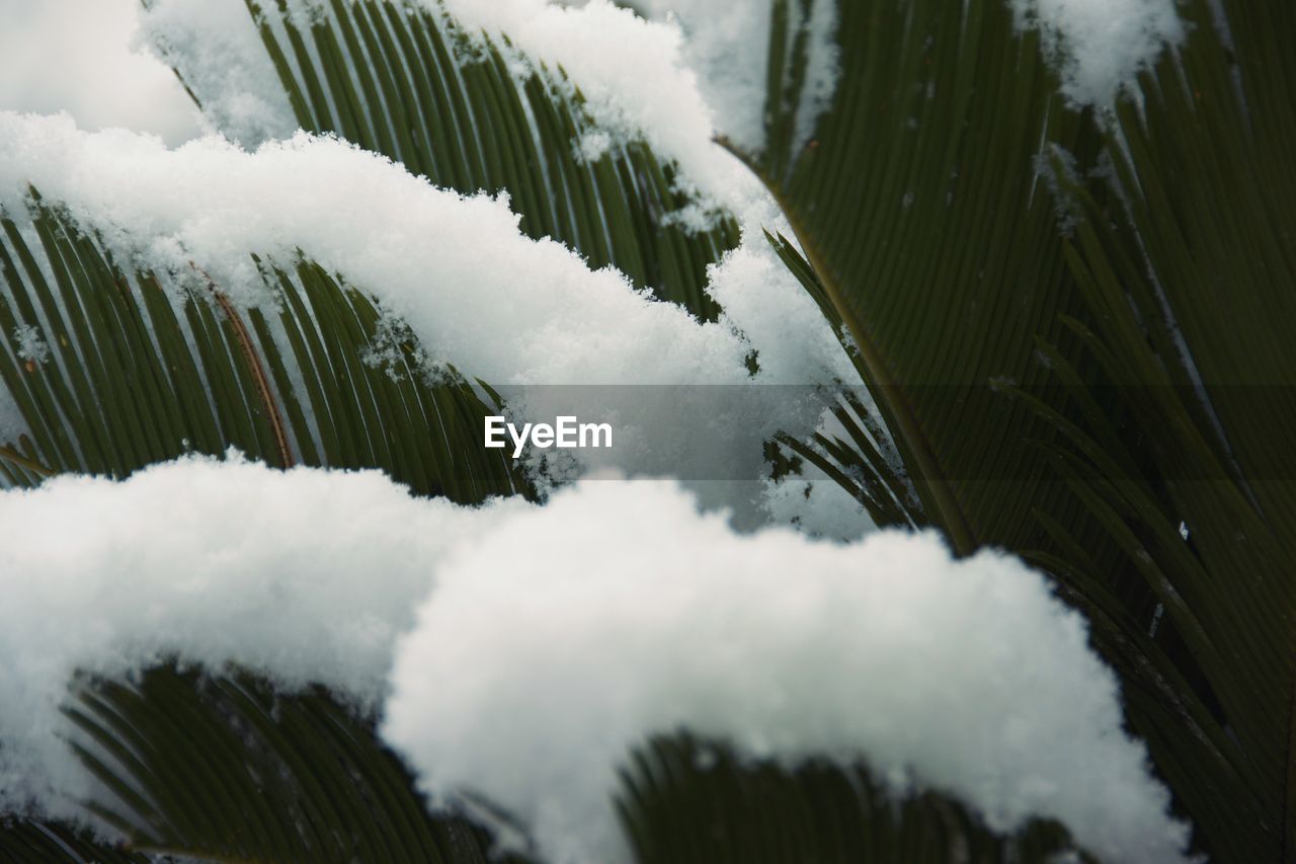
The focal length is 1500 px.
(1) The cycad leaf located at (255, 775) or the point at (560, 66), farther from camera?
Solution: the point at (560, 66)
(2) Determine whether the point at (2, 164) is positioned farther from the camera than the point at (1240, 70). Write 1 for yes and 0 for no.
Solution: 1
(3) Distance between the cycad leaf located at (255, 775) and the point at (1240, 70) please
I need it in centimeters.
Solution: 58.4 cm
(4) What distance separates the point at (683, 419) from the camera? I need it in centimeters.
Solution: 89.6 cm
